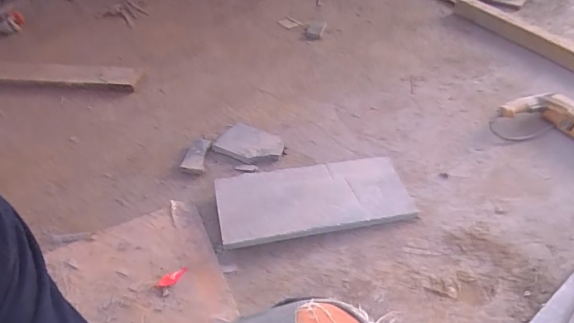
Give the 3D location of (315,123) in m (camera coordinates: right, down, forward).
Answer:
(0.083, -0.113, 1.258)

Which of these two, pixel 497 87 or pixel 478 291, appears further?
pixel 497 87

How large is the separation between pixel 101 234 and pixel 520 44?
4.628ft

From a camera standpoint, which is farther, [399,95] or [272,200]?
[399,95]

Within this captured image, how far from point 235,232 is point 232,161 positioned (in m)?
0.267

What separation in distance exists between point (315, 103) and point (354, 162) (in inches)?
12.52

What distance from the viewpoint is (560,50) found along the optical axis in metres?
1.298

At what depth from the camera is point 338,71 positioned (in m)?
1.413

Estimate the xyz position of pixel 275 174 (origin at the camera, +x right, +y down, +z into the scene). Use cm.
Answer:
(-2.9, 3.3, 106.7)

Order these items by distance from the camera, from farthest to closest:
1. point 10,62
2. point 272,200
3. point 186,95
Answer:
point 10,62, point 186,95, point 272,200

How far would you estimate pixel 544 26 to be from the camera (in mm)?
1712

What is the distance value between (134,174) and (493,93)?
110.6 centimetres

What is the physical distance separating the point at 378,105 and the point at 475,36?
0.548 metres

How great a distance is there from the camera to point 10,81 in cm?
144.8

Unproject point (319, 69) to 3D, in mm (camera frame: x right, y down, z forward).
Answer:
(111, -313, 1455)

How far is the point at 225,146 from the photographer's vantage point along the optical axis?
1.157 m

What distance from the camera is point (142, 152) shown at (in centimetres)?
117.9

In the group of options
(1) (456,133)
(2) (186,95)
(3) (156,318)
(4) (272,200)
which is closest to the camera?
(3) (156,318)

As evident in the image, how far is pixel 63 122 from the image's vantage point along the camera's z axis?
51.99 inches

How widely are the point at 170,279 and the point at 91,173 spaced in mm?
405

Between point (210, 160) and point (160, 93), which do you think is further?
point (160, 93)

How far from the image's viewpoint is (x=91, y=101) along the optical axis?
1.343 metres

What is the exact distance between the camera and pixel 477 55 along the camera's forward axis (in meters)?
1.452
